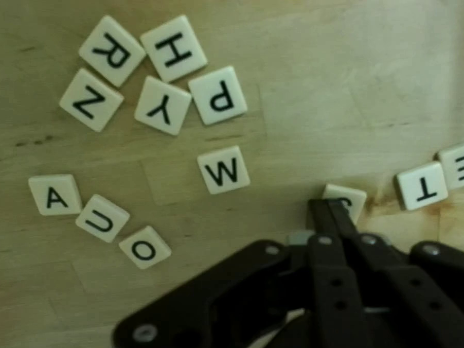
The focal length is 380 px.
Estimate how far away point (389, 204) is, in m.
0.175
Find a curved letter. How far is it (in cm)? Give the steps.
Pixel: (357, 198)
Edges: (323, 191), (363, 209)
Size in pixels = √((363 - 323)² + (209 - 191)²) = 44 px
Real size ≈ 2.1 cm
Distance from the camera = focal length × real size / size in pixels = 380 × 2.1 / 44 = 18.1 cm
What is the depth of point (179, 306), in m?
0.094
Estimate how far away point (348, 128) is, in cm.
15.8
